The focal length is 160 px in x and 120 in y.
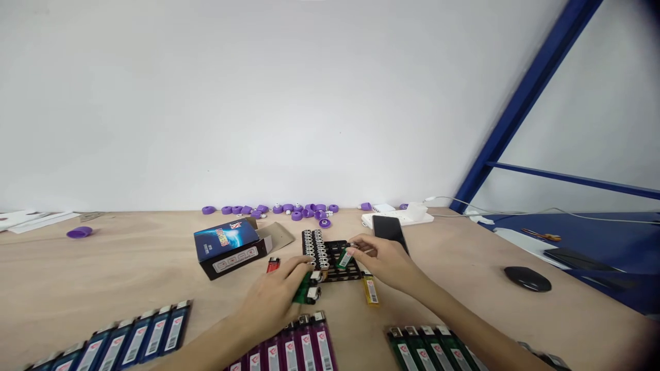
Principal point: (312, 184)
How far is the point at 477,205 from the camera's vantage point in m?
0.662

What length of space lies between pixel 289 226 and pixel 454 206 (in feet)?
2.191

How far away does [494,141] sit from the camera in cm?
49.2

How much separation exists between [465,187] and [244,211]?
817mm

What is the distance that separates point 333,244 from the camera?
1.412 feet

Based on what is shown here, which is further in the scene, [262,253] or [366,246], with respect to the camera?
[262,253]

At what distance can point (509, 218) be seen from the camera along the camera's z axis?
638 mm

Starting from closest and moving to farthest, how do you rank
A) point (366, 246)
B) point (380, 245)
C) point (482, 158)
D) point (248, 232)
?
point (380, 245) → point (366, 246) → point (248, 232) → point (482, 158)

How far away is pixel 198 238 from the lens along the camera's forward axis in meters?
0.372

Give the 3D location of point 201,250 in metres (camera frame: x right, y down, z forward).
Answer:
(-0.231, 0.182, 0.331)

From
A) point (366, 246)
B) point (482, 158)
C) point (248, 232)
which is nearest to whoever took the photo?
point (366, 246)

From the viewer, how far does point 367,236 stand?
0.281 meters

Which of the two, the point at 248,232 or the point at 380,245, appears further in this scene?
the point at 248,232

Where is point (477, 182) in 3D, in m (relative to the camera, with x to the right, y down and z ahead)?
(0.580, -0.007, 0.560)

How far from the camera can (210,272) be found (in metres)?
0.329

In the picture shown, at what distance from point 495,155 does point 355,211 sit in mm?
502

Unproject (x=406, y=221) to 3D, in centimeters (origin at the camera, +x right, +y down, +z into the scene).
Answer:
(30.6, 16.1, 51.6)

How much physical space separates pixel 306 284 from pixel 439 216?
593 mm

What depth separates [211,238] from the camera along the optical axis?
0.364m

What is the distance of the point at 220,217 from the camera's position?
57.8cm

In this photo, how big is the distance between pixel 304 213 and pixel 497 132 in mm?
691

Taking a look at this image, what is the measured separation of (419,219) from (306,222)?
14.36 inches

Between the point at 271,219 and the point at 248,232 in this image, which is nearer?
the point at 248,232
